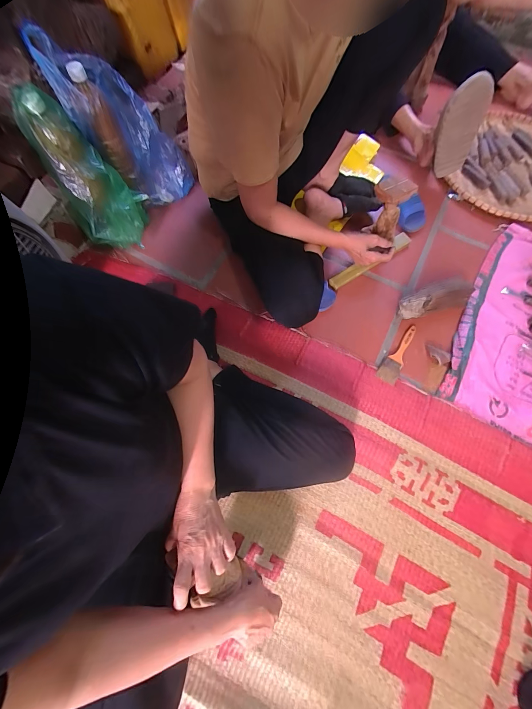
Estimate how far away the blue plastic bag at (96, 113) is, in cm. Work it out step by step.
Edge pixels: (25, 21), (183, 198)
Physical size ≈ 57.4 cm
Size in pixels = √((183 − 25)² + (198 − 21)²) = 237 px
Focal length ≈ 270 px
Depth = focal length × physical size / size in pixels = 270 × 57.4 / 237 = 65.4 cm
